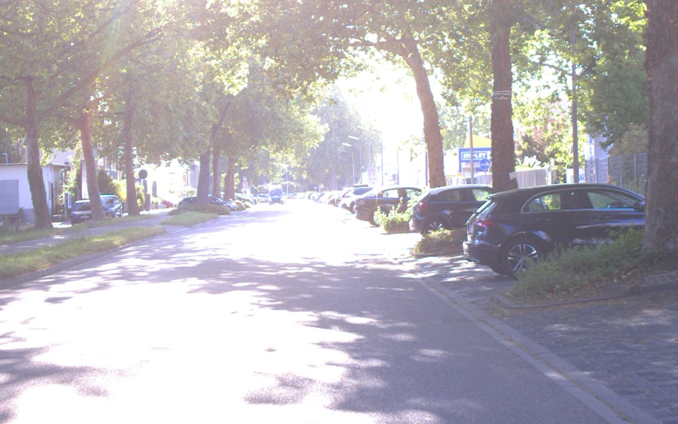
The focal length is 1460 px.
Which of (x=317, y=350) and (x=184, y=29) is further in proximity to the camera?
(x=184, y=29)

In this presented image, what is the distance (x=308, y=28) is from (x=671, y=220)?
17.7 m

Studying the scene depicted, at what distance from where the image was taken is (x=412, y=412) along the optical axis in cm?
969

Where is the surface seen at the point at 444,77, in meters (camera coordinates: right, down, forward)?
(3.48, -4.39, 47.83)

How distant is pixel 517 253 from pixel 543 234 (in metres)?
0.53

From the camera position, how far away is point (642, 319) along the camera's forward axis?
594 inches

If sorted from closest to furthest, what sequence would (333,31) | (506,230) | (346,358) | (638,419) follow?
1. (638,419)
2. (346,358)
3. (506,230)
4. (333,31)

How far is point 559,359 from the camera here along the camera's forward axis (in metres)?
12.6

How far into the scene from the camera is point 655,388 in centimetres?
1051

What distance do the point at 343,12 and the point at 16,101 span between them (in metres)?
29.7

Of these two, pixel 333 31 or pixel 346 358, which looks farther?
pixel 333 31

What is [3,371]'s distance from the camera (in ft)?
39.5

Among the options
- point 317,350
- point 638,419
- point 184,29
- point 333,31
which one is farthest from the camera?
point 184,29

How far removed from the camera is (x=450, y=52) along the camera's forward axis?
147 ft

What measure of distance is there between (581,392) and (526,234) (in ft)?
40.0

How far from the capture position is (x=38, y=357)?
513 inches

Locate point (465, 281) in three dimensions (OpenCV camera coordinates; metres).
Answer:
(1.92, 1.05, 22.08)

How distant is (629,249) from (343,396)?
8.90m

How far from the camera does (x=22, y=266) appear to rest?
2713 cm

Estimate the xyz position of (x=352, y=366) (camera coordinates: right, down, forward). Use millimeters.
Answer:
(112, 1274, 12080)

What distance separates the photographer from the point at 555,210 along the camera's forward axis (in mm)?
22643

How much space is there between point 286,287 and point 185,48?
41.6 metres
